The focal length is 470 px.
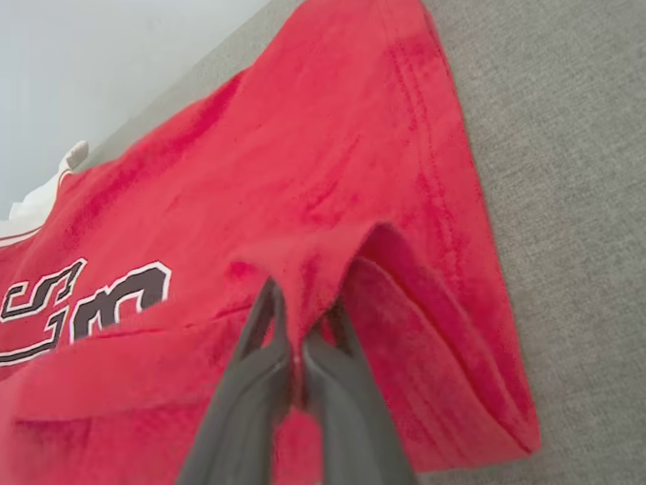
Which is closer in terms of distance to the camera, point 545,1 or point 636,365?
point 636,365

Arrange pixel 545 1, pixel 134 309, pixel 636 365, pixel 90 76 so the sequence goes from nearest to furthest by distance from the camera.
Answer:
pixel 636 365 → pixel 545 1 → pixel 134 309 → pixel 90 76

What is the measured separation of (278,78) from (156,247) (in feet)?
0.35

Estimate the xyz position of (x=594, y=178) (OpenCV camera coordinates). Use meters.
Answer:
(0.082, -0.019, 0.142)

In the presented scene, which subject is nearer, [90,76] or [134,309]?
[134,309]

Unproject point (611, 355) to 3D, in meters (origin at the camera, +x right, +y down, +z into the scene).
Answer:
(0.075, 0.029, 0.120)

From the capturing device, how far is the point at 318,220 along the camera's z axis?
0.19m

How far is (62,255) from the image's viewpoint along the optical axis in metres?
0.30

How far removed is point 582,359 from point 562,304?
0.02 m

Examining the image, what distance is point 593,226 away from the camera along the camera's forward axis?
13.6 cm

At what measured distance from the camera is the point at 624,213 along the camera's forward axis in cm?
13.3

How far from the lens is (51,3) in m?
0.46

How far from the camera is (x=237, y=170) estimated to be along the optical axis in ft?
0.78

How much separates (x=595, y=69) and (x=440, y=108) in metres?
0.05

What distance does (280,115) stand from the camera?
0.795 feet

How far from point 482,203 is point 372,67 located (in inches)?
3.69

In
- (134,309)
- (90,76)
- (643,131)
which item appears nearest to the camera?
(643,131)

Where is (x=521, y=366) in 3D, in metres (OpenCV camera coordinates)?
(0.055, 0.034, 0.128)

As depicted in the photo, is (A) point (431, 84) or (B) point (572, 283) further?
(A) point (431, 84)

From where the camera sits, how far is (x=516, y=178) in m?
0.16

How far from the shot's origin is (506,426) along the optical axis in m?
0.12

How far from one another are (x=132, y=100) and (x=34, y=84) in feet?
0.34

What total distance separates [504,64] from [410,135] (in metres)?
0.04
